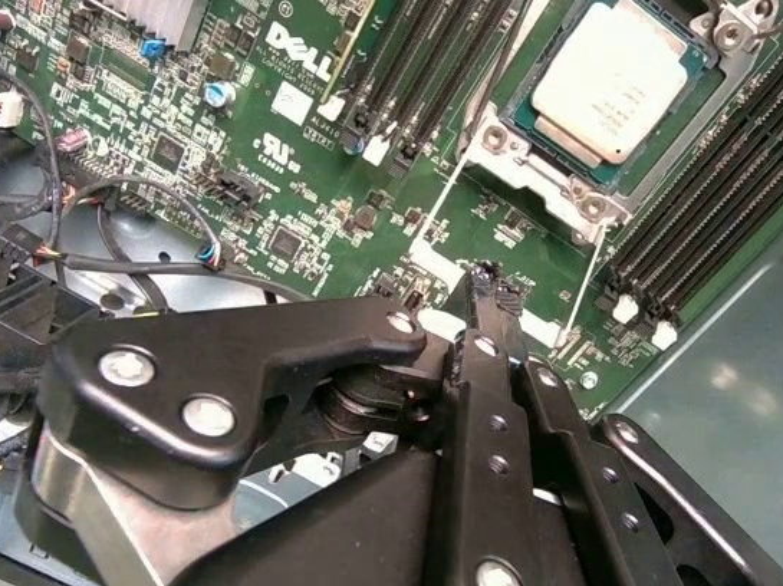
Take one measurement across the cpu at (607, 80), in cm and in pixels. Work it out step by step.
Actual size: about 4.3 cm
Opposite edges: (561, 47), (660, 119)
Apparent size = sqrt((660 - 561)^2 + (119 - 47)^2) = 122 px
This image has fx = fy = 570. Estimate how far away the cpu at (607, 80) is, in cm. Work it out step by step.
Depth = focal length * actual size / apparent size = 570 * 4.3 / 122 = 20.1 cm
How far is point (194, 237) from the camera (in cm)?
25.4
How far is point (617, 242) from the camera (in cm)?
23.0
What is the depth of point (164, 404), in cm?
6.9
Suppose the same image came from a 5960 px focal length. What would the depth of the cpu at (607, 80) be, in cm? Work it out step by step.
Depth = focal length * actual size / apparent size = 5960 * 4.3 / 122 = 210.1 cm
